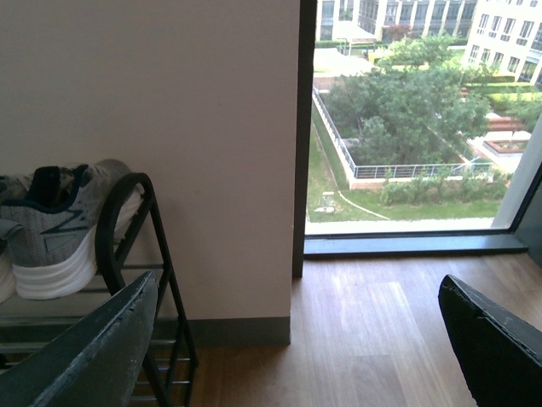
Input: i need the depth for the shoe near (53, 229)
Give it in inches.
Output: 13.6 inches
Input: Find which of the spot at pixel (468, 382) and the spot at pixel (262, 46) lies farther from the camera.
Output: the spot at pixel (262, 46)
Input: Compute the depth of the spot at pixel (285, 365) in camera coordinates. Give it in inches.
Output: 32.8 inches
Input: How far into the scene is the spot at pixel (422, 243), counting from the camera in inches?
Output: 46.4 inches
